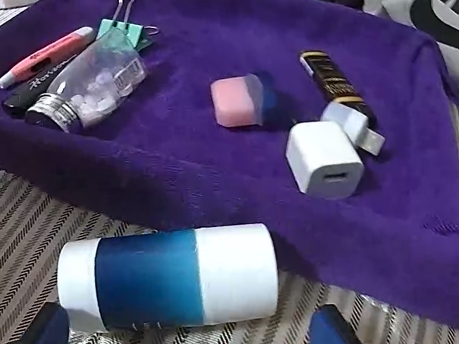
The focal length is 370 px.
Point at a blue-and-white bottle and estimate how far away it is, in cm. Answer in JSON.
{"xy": [167, 277], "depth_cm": 11.8}
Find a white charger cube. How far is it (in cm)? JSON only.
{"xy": [325, 167], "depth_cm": 14.9}
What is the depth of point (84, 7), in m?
0.29
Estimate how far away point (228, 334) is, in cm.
13.8
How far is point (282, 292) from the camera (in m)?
0.15
